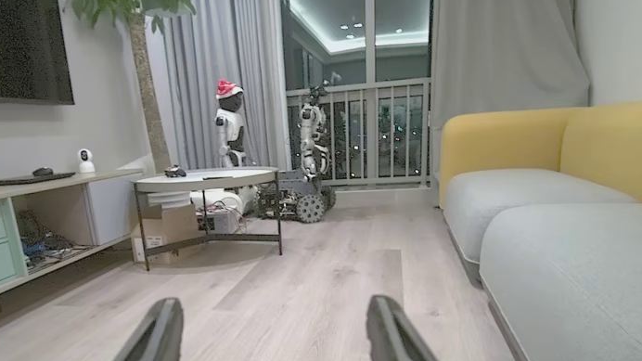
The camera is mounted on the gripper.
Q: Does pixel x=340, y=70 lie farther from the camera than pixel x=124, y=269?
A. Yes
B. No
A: A
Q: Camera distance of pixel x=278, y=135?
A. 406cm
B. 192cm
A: A
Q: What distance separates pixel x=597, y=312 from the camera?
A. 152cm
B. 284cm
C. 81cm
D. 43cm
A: C
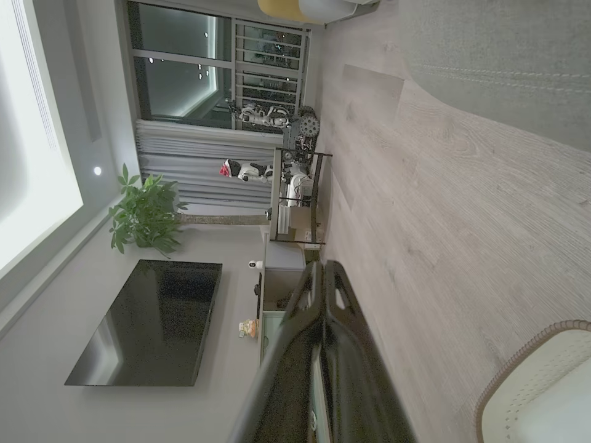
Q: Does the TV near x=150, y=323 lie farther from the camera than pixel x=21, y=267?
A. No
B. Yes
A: A
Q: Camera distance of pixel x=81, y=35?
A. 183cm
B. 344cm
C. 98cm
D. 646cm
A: B
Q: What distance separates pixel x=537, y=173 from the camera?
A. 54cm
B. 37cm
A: A
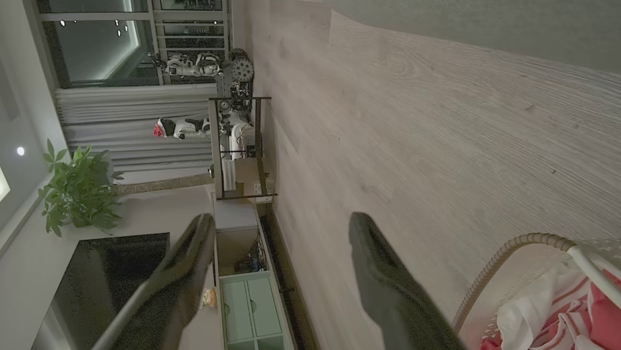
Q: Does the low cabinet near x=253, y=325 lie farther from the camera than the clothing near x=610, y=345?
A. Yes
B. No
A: A
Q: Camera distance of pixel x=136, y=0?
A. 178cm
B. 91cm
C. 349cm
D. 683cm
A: C
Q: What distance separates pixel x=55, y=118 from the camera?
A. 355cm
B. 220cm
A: A
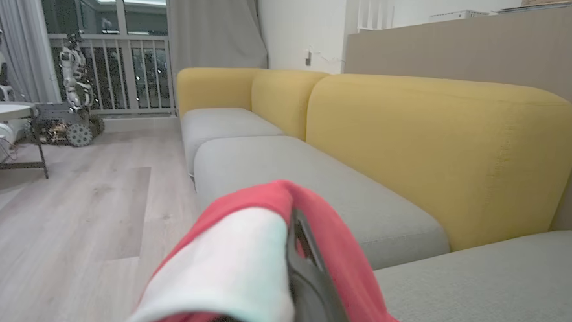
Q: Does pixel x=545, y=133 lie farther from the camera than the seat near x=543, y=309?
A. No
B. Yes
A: B
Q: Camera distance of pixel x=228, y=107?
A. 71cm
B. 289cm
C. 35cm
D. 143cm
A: B
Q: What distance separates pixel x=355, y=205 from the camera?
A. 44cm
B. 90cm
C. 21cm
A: B
